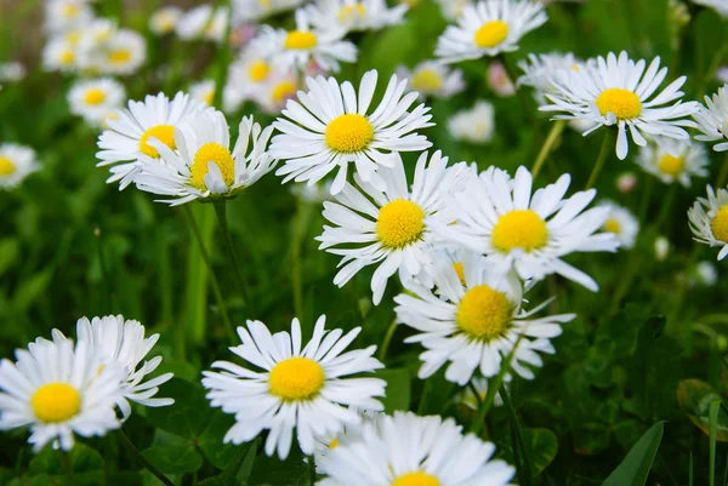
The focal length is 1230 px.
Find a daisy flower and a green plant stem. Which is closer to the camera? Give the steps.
Daisy flower: pixel (293, 386), depth ≈ 15.7 cm
Green plant stem: pixel (211, 274), depth ≈ 19.9 cm
Depths: 15.7 < 19.9
Closer: daisy flower
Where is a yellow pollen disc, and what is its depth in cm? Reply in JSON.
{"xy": [296, 379], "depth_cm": 15.8}
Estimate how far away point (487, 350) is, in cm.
15.5
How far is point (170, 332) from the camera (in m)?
0.23
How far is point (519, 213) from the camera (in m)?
0.16
